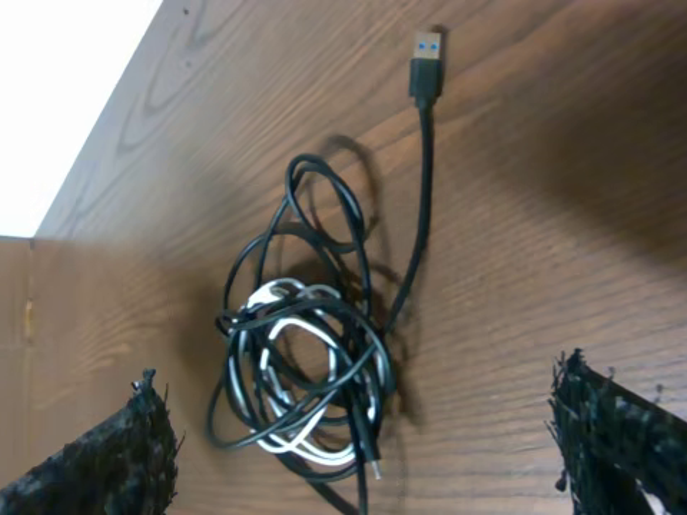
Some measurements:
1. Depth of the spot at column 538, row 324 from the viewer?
183 mm
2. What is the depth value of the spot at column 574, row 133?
178 mm
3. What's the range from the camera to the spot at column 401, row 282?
235 mm
